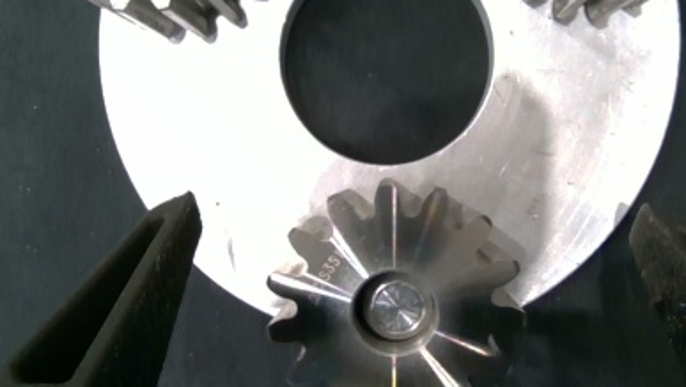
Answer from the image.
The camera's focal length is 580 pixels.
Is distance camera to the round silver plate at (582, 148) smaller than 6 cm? no
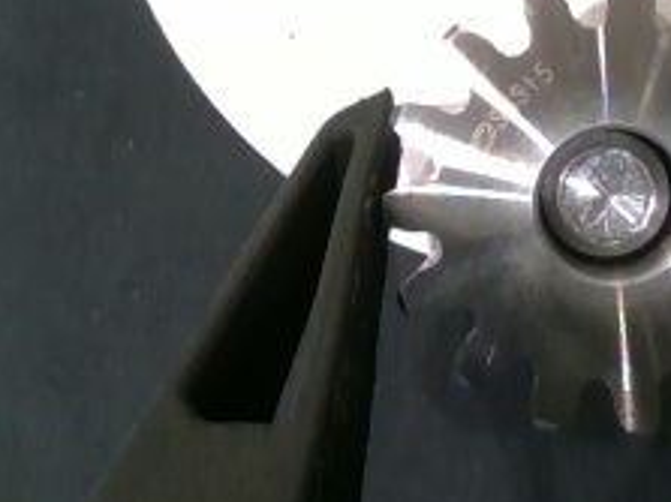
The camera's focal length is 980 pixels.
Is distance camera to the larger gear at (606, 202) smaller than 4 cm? no
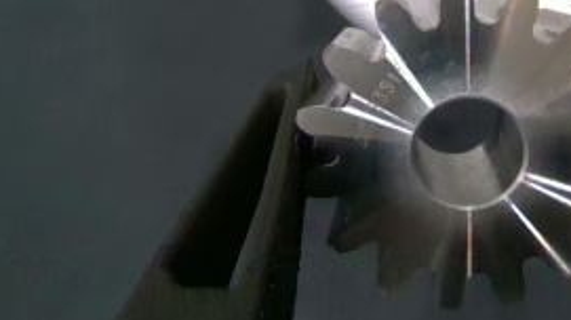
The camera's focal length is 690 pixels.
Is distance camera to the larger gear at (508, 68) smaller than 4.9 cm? no
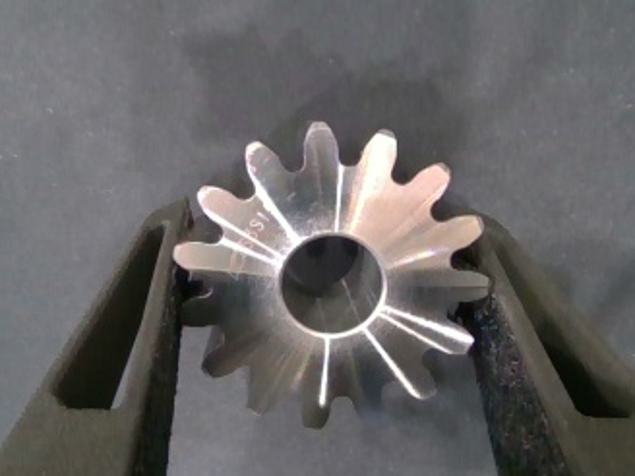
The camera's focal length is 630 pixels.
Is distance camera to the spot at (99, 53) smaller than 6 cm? no
